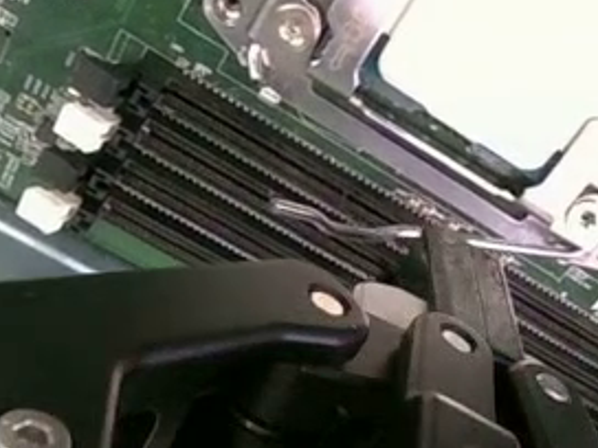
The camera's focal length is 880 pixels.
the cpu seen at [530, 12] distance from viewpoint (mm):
157
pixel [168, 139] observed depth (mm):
182
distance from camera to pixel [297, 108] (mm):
178
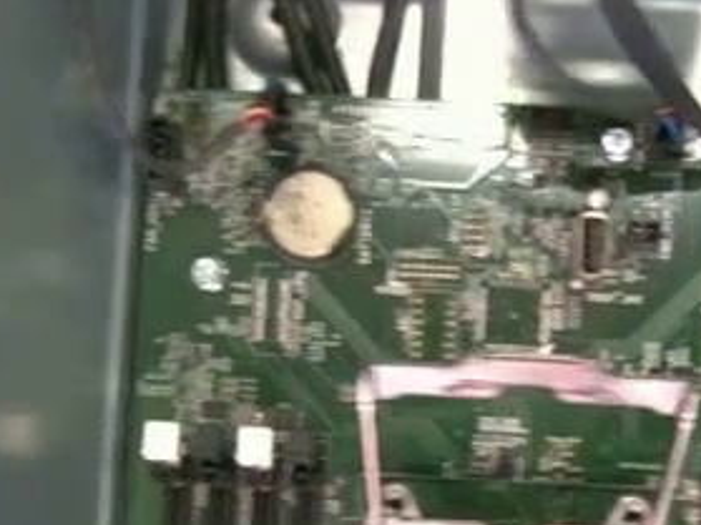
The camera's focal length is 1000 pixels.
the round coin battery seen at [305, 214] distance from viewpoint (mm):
237
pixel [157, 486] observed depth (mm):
234
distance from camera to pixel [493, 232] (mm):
237
